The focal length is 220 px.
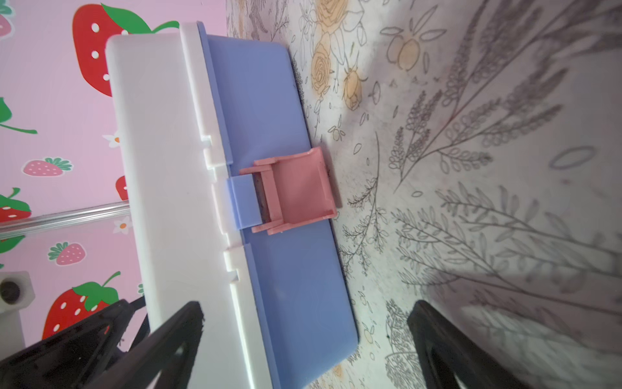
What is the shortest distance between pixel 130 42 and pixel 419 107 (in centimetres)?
18.2

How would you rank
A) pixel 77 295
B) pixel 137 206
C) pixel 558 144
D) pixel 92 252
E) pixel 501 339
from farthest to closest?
pixel 92 252 > pixel 77 295 > pixel 137 206 > pixel 501 339 > pixel 558 144

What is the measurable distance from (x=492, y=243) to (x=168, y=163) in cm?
16.7

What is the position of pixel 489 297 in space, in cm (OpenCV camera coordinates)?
(6.5, 3.6, 7.8)

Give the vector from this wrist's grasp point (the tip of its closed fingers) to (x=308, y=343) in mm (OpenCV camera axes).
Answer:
(2, 48, 55)

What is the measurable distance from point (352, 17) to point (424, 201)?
95 mm

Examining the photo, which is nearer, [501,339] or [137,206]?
[501,339]

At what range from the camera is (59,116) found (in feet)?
1.579

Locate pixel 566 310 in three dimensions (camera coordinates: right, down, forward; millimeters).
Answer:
(72, 31, 60)

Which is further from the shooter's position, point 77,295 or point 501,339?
point 77,295

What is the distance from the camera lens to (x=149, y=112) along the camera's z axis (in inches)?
5.50

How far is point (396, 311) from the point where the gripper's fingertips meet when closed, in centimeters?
6.2

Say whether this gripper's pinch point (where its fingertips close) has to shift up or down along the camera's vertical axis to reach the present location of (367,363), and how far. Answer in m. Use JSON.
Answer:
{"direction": "down", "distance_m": 0.073}

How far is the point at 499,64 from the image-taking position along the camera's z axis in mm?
64

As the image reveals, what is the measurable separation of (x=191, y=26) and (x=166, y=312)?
17.4 centimetres

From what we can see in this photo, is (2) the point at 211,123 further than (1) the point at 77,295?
No

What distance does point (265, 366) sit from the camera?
0.426 ft

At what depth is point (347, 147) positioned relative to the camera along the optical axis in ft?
0.458

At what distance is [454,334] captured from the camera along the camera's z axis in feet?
0.236

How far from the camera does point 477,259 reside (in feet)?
0.260

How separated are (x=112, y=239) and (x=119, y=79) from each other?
0.811 meters

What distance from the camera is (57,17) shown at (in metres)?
0.363

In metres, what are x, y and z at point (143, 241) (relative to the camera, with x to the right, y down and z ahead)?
(-0.096, 0.028, 0.128)

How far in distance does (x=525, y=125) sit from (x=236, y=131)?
14.7 cm

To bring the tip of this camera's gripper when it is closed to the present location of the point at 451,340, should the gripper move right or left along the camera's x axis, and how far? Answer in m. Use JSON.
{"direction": "right", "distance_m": 0.048}

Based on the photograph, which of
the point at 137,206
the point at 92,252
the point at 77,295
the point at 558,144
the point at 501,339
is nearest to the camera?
the point at 558,144

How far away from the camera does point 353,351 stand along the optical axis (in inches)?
6.50
